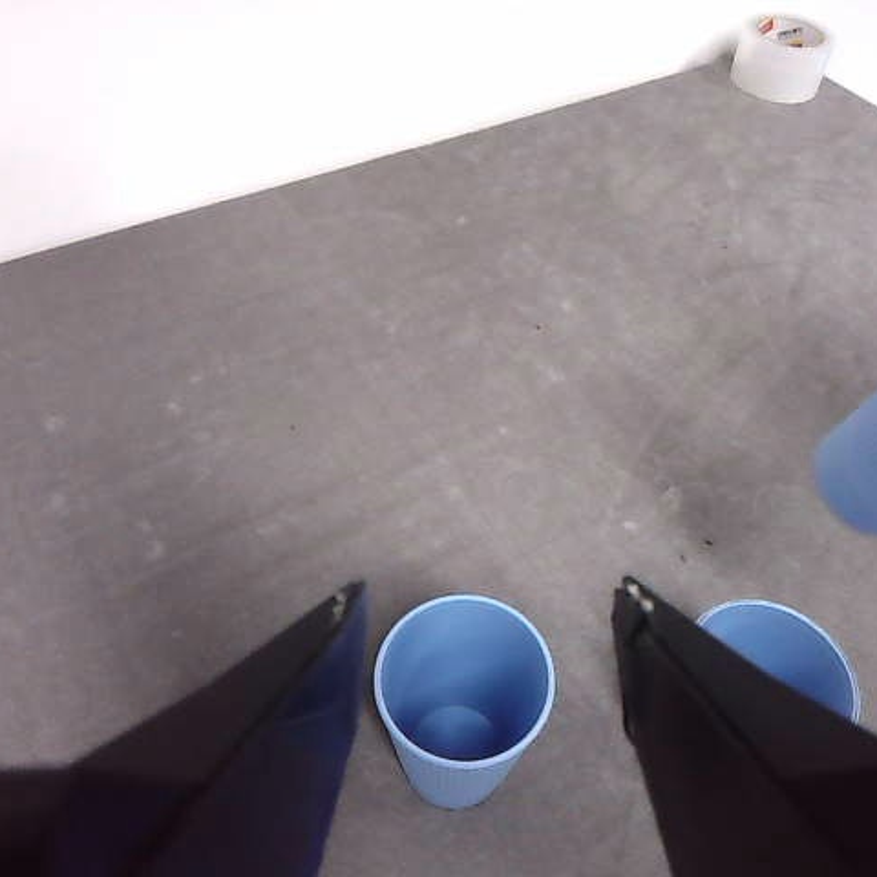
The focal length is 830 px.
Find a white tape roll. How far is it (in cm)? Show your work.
Location: (781, 55)
Endpoints: (738, 45), (822, 71)
Apparent span = sqrt((822 - 738)^2 + (71 - 45)^2) = 88 px
Real span ≈ 10.3 cm
Depth = focal length * real span / apparent span = 830 * 10.3 / 88 = 97.1 cm
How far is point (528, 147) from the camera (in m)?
0.894
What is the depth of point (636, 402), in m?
0.660
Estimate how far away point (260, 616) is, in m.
0.512
